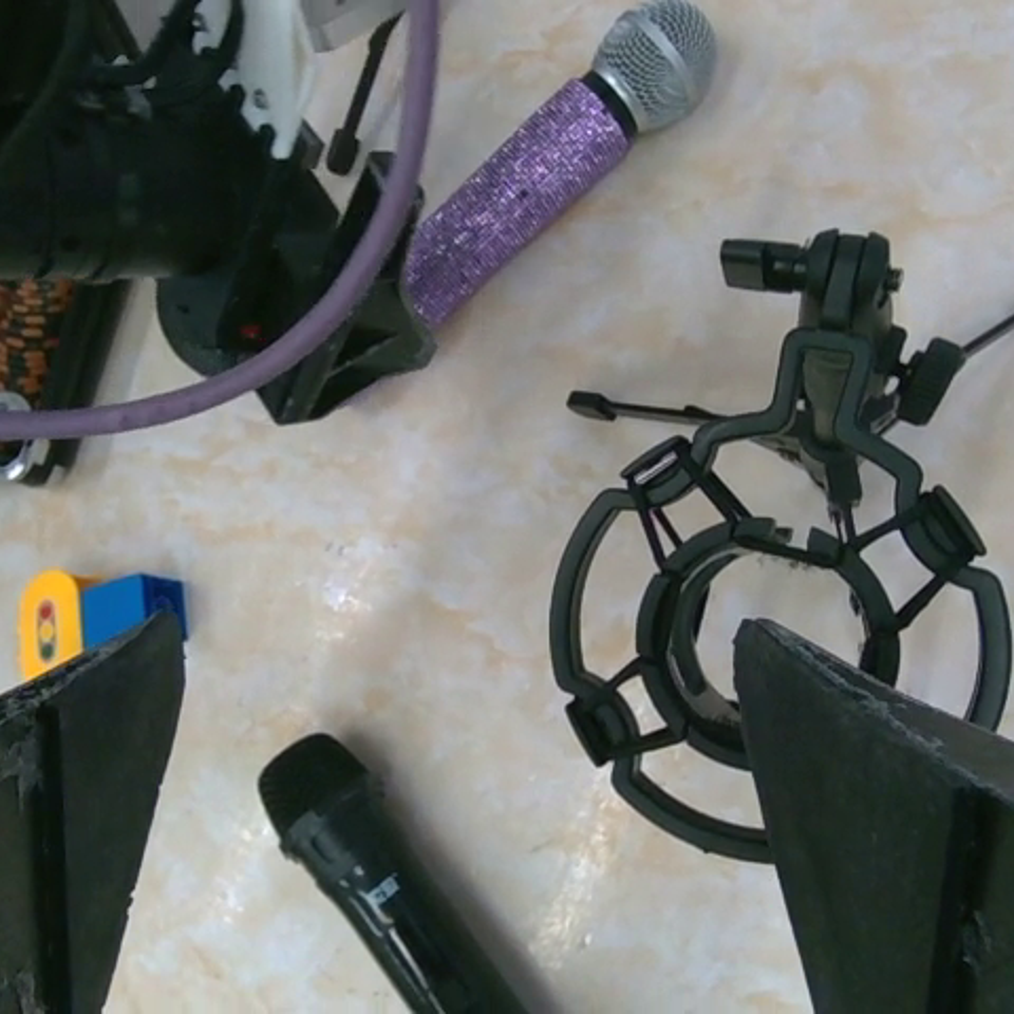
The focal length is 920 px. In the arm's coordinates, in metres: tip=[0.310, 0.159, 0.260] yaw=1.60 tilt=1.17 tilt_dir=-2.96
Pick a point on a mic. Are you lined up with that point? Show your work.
Mic: at (315, 786)
Where the gripper would land if it went straight down: (570, 682)
Gap right in the image ≈ -0.138 m
Gap up in the image ≈ -0.026 m
Image right, in the arm's axes = (cos(yaw), sin(yaw)) = (cos(1.60), sin(1.60)) = (-0.029, 1.000)
Image up, in the arm's axes = (-sin(yaw), cos(yaw)) = (-1.000, -0.029)
Move = gap right * image right + gap up * image up = -0.138 * (-0.029, 1.000) + (-0.026) * (-1.000, -0.029) = (0.030, -0.137) m
Goal = tip + move = (0.310, 0.159) + (0.030, -0.137) = (0.340, 0.022) m
Distance to move = sqrt(0.030^2 + (-0.137)^2) = 0.140 m
Lined up (within 0.02 m)? 0.140 >= 0.02, so no
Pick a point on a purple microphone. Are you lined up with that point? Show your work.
Purple microphone: at (647, 83)
Where the gripper would land if it went straight down: (570, 682)
Gap right in the image ≈ 0.013 m
Gap up in the image ≈ 0.264 m
Image right, in the arm's axes = (cos(yaw), sin(yaw)) = (cos(1.60), sin(1.60)) = (-0.029, 1.000)
Image up, in the arm's axes = (-sin(yaw), cos(yaw)) = (-1.000, -0.029)
Move = gap right * image right + gap up * image up = 0.013 * (-0.029, 1.000) + 0.264 * (-1.000, -0.029) = (-0.264, 0.005) m
Goal = tip + move = (0.310, 0.159) + (-0.264, 0.005) = (0.046, 0.164) m
Distance to move = sqrt((-0.264)^2 + 0.005^2) = 0.264 m
Lined up (within 0.02 m)? 0.264 >= 0.02, so no
